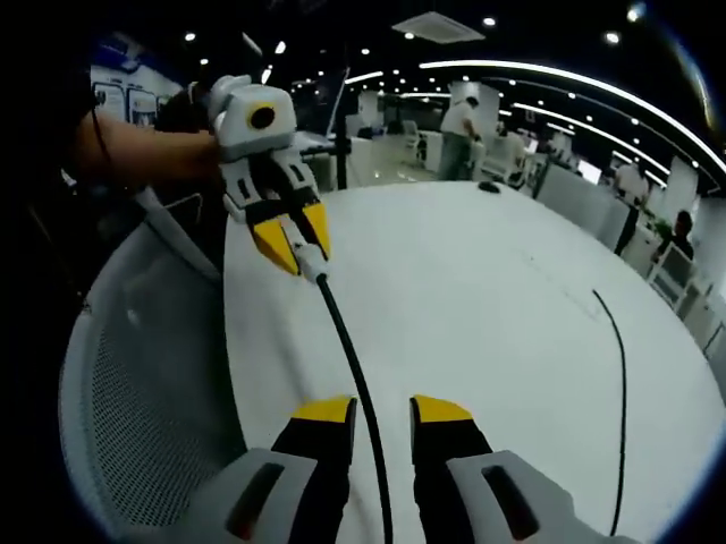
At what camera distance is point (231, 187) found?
6.91 inches

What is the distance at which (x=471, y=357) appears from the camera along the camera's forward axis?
0.272 meters

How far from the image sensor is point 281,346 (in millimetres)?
273

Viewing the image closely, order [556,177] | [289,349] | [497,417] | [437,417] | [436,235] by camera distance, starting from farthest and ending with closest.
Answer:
[556,177] > [436,235] > [289,349] > [497,417] > [437,417]

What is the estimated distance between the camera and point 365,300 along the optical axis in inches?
13.58

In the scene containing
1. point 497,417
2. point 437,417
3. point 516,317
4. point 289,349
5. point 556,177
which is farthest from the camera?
point 556,177

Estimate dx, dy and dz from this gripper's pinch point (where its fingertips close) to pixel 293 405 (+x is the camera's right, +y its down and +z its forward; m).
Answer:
(-0.085, 0.067, 0.090)

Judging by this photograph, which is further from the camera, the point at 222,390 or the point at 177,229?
the point at 177,229

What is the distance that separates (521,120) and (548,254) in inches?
153.29

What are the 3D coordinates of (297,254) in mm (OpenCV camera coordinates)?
(-58, -21, 181)

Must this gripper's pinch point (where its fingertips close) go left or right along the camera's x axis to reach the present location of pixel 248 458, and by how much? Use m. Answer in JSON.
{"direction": "left", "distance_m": 0.041}

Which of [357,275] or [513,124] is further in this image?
[513,124]

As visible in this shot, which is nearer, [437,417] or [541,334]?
[437,417]

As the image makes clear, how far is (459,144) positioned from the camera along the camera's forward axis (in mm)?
3268

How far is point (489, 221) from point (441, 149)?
3.696 meters

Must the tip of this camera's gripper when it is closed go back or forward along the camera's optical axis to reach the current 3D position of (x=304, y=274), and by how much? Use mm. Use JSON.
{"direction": "forward", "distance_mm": 54}

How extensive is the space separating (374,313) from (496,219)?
53.1cm

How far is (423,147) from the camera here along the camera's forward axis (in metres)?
4.404

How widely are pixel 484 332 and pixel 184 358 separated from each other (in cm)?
37.8

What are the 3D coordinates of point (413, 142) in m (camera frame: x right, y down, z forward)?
(0.907, -3.033, 4.571)

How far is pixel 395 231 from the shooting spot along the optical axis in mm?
515

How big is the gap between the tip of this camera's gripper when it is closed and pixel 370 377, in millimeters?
132

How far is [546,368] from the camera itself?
0.818 feet

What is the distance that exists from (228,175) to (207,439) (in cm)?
25.4

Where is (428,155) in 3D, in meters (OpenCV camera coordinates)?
(1.097, -2.443, 4.147)

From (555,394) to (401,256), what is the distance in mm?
346

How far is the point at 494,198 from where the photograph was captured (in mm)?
803
